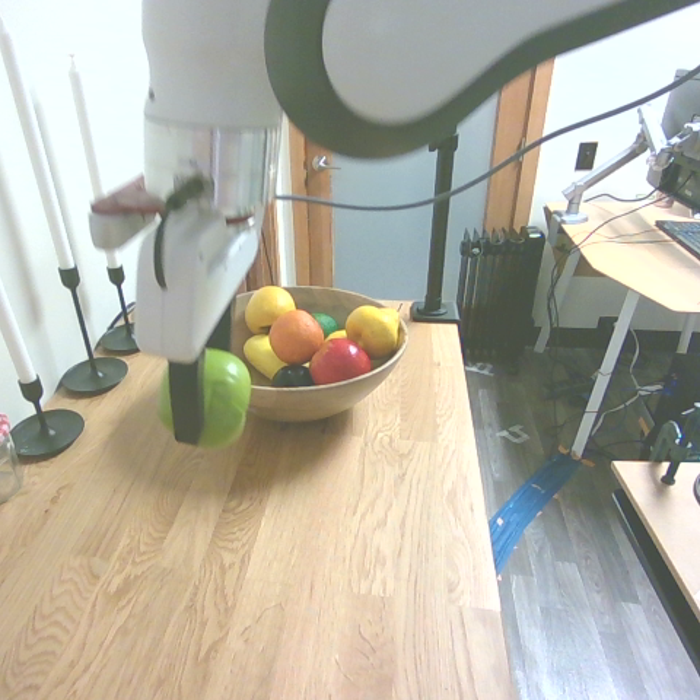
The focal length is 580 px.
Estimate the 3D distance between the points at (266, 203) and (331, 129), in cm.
12.0
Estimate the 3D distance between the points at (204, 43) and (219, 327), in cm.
22.0
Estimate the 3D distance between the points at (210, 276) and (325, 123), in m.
0.130
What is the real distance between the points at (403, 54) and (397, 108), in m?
0.021
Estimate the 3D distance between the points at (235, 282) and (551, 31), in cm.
25.2
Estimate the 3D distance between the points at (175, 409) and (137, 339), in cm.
9.9
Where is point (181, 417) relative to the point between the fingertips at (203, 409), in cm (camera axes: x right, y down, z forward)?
-1.1, 0.2, -4.7
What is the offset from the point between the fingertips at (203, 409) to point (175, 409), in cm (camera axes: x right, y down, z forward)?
-1.5, -0.5, -5.1
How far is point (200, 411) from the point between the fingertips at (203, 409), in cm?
5.4
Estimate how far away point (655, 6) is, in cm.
24.6
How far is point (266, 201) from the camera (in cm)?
37.5
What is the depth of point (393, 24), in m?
0.230
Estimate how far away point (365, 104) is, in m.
0.247
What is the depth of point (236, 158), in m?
0.345
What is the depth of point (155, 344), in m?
0.337
